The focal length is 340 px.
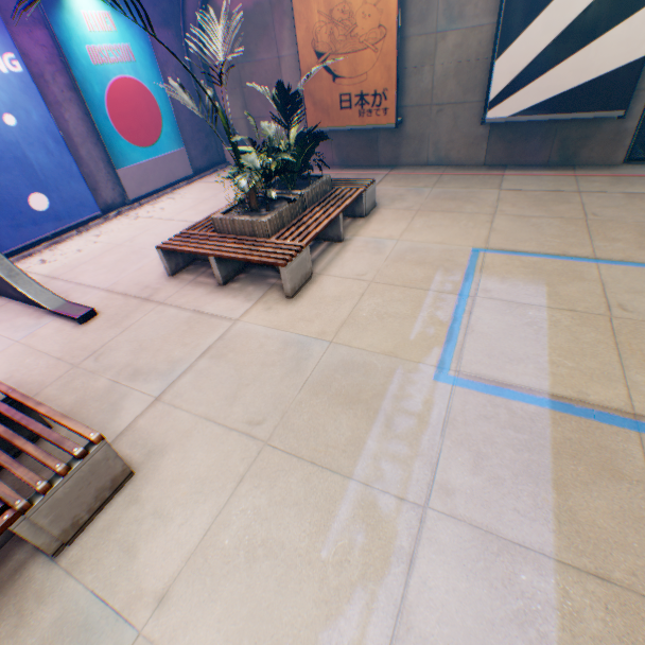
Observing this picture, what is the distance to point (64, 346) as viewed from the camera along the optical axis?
4.85 m

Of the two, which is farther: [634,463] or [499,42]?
[499,42]

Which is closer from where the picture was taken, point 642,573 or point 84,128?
point 642,573

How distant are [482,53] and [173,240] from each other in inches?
326

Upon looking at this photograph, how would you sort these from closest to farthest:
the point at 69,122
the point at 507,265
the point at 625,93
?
the point at 507,265 → the point at 625,93 → the point at 69,122

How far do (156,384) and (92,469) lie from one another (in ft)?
4.45

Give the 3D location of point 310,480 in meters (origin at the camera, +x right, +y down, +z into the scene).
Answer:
(-0.11, 1.34, 2.91)

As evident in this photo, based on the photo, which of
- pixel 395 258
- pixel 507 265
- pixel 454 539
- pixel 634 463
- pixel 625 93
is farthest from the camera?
pixel 625 93

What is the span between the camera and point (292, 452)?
3.14 m

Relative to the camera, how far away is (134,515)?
112 inches

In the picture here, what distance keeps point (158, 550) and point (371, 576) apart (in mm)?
1615

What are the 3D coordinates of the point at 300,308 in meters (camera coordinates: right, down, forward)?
(-0.32, -0.21, 4.94)

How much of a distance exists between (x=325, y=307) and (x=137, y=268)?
413 cm

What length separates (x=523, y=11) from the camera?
668 centimetres

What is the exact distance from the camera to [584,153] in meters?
8.24

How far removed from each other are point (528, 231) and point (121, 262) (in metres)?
7.84

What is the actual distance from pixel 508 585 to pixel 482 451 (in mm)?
946

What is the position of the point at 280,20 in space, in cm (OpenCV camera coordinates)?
(-117, -836, 930)

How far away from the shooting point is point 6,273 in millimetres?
5564

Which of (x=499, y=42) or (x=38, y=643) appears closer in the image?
(x=38, y=643)

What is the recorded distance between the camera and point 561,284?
4677 mm

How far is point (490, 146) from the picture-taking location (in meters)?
8.97

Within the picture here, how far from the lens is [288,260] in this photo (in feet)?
16.0
